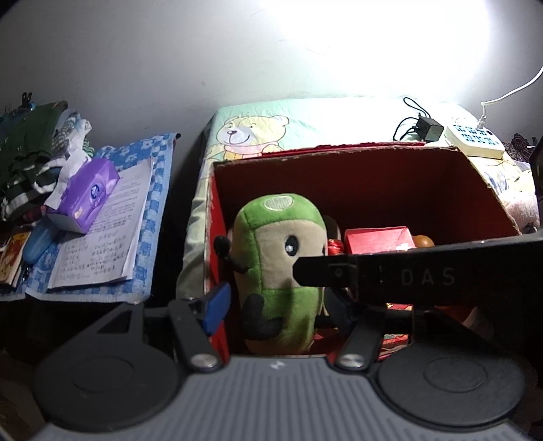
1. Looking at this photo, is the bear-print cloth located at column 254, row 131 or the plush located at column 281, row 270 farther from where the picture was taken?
The bear-print cloth.
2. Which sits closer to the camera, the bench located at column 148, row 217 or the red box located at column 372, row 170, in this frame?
The red box.
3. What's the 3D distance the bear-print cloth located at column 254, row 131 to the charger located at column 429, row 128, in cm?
About 36.8 centimeters.
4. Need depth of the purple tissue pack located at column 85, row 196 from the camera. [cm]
About 35.4 centimeters.
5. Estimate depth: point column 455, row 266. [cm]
About 6.0 centimeters.
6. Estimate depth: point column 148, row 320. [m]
About 0.081 meters.
